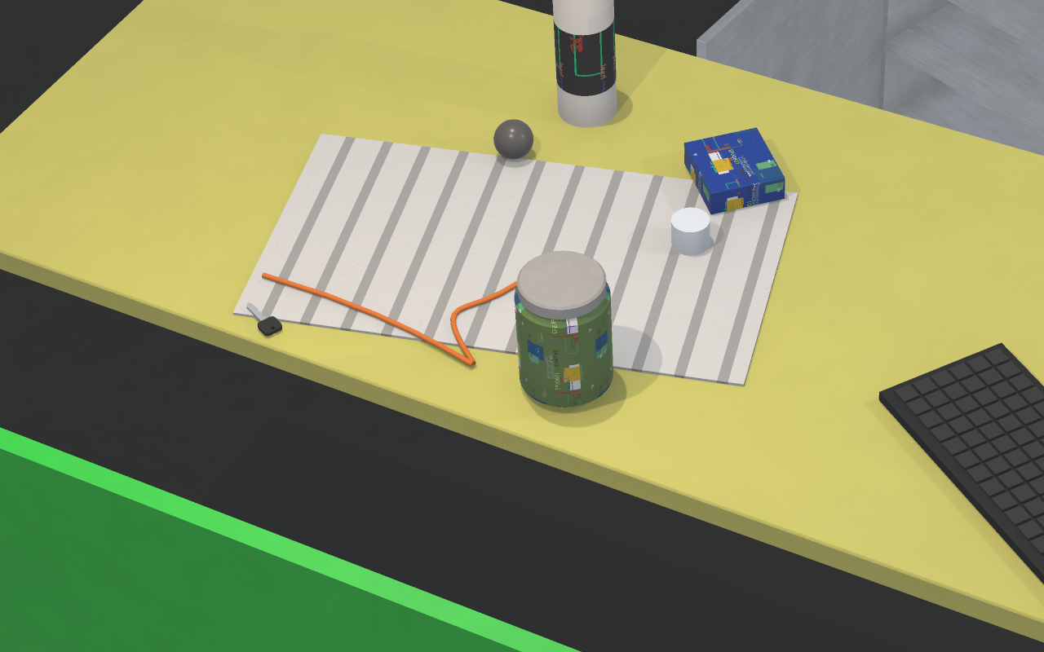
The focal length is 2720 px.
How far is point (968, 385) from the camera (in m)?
2.410
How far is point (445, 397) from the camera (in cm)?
245.5
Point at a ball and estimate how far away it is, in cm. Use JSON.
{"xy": [513, 138], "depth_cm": 267.0}
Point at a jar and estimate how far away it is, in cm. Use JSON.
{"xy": [564, 329], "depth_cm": 236.2}
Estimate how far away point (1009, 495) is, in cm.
230.9
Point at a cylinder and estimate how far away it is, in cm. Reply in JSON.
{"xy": [690, 231], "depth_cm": 255.9}
